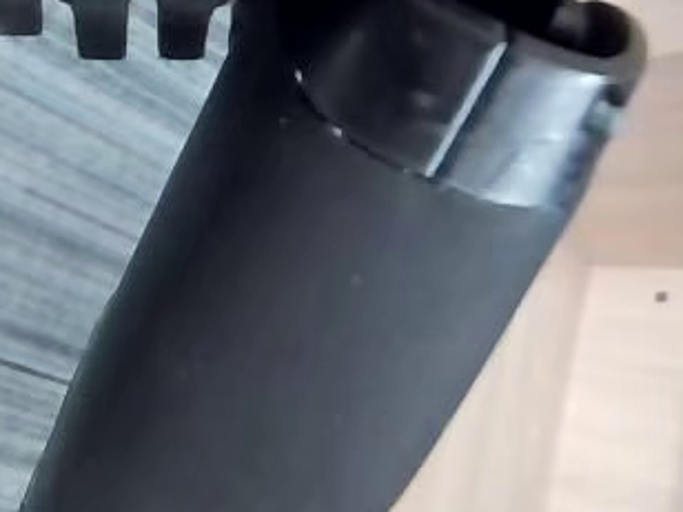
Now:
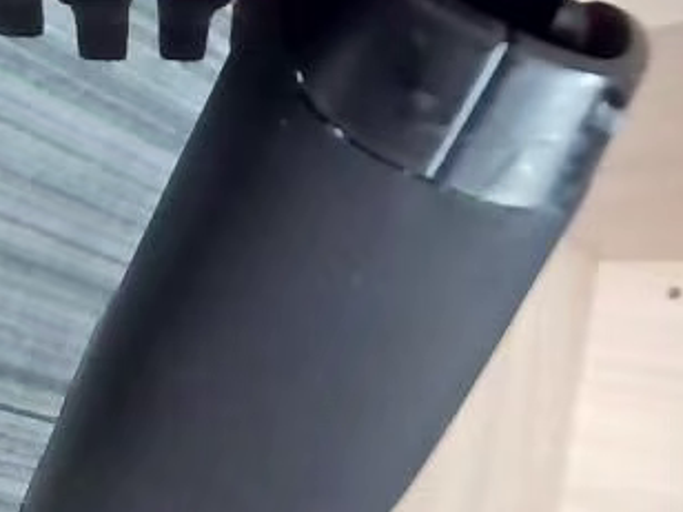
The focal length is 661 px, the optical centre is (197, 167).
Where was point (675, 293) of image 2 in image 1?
[661, 297]
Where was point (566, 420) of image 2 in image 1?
[556, 411]
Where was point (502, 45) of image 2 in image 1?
on the gripper
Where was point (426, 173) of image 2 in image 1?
on the gripper
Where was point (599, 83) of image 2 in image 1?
on the gripper
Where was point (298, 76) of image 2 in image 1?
on the gripper
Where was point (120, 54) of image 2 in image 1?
on the gripper
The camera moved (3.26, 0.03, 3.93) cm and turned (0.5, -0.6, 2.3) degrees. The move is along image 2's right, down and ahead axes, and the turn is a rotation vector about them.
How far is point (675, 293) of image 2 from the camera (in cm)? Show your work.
In image 1: (661, 297)
Lens distortion: small
Without the rotation = (661, 297) rotated by (-0.5, 0.6, -2.3) degrees = (677, 285)
Disparity in y = 285 - 293 = -8 px, too small to triangulate
Depth by eye ≈ 59.7 cm
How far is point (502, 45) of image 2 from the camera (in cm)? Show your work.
In image 1: it moves with the camera, so can't triangulate
Depth by eye ≈ 4.4 cm
